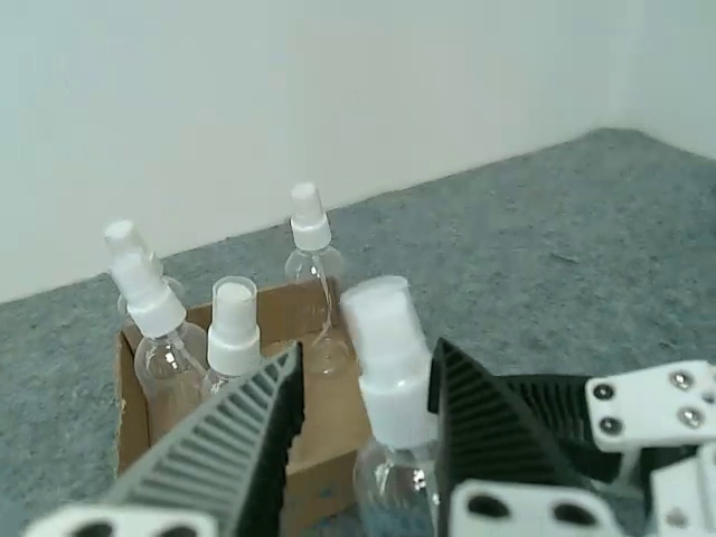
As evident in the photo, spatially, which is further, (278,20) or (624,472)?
(278,20)

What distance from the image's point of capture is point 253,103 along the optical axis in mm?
550

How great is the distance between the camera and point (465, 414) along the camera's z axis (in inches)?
3.60

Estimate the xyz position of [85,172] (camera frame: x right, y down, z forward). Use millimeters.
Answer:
(-275, -100, 517)

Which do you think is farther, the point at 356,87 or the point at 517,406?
the point at 356,87

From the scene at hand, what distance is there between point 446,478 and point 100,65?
0.517 metres

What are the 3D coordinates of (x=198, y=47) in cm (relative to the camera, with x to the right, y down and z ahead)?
(-15.4, -22.0, 49.8)

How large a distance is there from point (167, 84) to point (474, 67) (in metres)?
0.372

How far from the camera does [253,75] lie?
53.4 centimetres

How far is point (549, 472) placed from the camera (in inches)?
2.93

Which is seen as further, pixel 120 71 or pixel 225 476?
pixel 120 71

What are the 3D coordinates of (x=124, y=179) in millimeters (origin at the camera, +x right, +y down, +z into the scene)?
(-245, -97, 537)

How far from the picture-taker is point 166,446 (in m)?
0.093

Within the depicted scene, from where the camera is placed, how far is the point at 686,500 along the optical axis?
13.8 cm

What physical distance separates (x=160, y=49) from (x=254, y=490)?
0.500m

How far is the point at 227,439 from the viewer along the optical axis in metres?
0.096

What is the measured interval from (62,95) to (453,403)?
51.0 cm

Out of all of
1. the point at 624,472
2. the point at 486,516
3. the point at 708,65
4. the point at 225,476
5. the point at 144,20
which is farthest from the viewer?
the point at 708,65

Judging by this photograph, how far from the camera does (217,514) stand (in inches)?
3.13

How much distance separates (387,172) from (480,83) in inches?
6.47

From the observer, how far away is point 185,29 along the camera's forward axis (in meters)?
0.485

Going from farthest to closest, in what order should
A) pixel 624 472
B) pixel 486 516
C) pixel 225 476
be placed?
pixel 624 472 → pixel 225 476 → pixel 486 516

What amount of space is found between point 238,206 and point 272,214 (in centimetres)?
4.4
